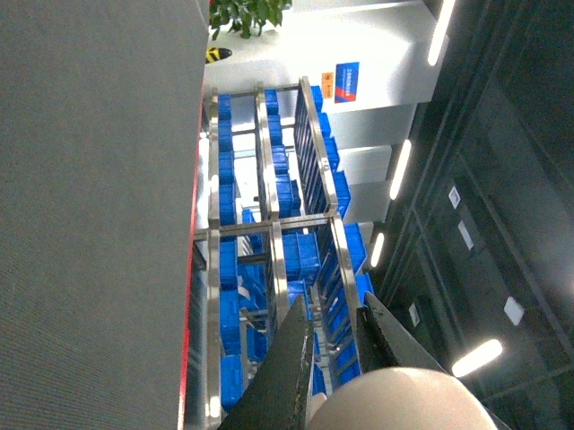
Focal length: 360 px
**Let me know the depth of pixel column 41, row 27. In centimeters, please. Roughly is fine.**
31 cm

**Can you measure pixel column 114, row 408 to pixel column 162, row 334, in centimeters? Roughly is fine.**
16 cm

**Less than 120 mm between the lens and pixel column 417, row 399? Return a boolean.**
true

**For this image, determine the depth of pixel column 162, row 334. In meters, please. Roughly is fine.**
0.53 m

